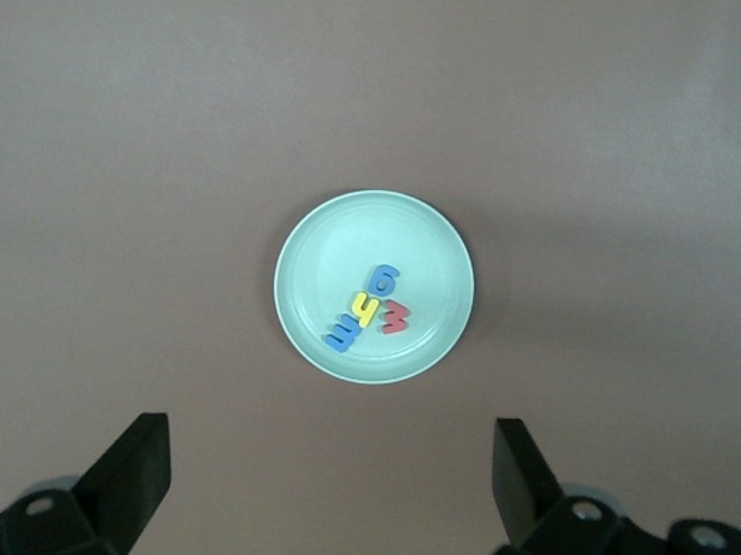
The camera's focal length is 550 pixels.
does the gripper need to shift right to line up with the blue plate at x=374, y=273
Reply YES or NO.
YES.
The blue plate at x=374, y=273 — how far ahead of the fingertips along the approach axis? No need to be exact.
~41 cm.
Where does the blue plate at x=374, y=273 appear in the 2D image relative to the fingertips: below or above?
Above.
